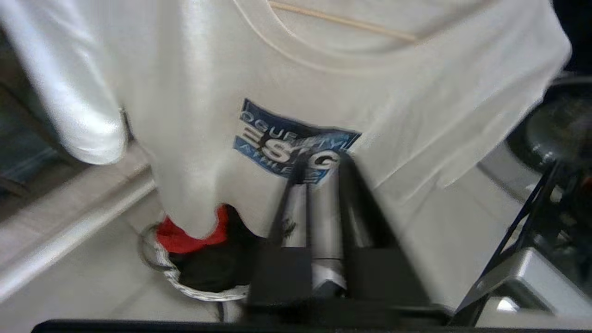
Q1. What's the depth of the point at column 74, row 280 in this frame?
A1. 100.0 cm

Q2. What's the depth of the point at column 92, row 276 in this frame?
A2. 102.8 cm

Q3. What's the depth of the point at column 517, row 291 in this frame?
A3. 37.4 cm

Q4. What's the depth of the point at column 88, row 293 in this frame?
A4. 100.7 cm

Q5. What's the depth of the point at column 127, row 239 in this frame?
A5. 106.7 cm

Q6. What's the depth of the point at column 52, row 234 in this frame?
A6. 82.6 cm

